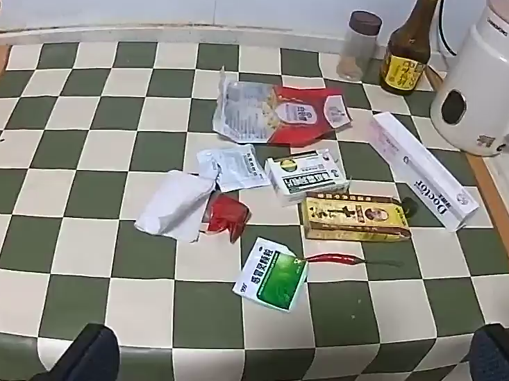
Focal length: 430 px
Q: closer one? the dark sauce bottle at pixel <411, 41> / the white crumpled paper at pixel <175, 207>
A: white crumpled paper
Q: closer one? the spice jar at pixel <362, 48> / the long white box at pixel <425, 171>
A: long white box
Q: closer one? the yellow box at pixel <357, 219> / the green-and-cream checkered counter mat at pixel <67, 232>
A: green-and-cream checkered counter mat
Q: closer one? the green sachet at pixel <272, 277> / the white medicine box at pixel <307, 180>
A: green sachet
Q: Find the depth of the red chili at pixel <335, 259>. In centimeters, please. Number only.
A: 51.2
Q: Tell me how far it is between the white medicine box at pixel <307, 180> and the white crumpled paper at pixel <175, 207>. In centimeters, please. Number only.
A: 17.3
